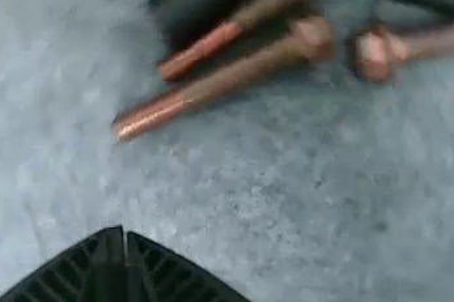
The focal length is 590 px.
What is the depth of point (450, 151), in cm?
19.1
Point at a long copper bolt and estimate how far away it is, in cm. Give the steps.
Location: (309, 42)
Opposite edges: (116, 119), (331, 31)
Span in pixels = sqrt((331 - 116)^2 + (119 - 31)^2) = 232 px
Actual span: about 7.5 cm
Distance = focal length * actual span / span in pixels = 590 * 7.5 / 232 = 19.1 cm
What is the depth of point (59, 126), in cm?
20.8
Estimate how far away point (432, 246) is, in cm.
19.2
